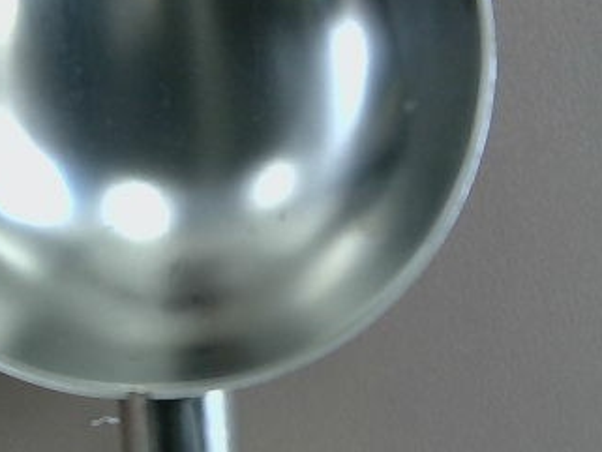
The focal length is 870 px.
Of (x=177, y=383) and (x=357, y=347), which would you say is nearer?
(x=177, y=383)

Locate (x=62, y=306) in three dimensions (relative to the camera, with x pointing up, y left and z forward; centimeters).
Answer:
(-1.2, 3.4, 12.2)

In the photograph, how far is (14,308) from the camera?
0.390 ft

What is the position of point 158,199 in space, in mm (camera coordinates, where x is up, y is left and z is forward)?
(4, 22, 132)

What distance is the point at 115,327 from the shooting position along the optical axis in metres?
0.12

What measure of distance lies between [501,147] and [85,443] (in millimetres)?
101

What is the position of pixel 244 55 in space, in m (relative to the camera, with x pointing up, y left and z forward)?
(0.027, 0.009, 0.136)

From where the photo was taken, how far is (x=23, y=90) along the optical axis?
128mm

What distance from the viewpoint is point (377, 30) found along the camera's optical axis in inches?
5.31

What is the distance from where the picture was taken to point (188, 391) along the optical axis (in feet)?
0.39

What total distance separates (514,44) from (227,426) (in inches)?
3.53

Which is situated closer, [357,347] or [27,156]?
[27,156]

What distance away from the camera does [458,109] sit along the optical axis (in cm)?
13.3

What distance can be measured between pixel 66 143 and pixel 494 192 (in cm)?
8.6

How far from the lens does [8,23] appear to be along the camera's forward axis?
128 mm

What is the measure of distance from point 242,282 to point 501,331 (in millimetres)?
72

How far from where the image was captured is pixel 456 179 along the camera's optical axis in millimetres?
130

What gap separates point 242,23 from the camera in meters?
0.14

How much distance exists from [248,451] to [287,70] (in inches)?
3.25

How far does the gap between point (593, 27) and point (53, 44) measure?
10.1 cm
